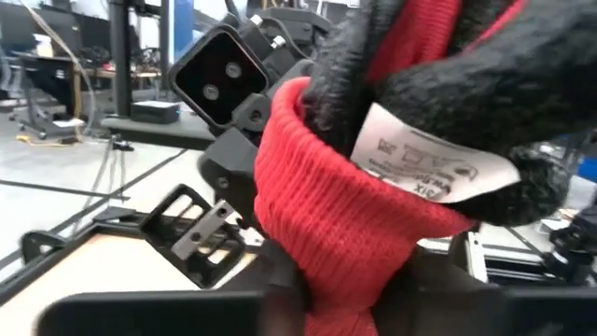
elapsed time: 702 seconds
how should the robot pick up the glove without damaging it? grip the cuff gently
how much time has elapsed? 702 seconds
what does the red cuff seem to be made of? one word fabric
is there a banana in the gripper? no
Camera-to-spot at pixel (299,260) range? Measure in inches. 2.8 inches
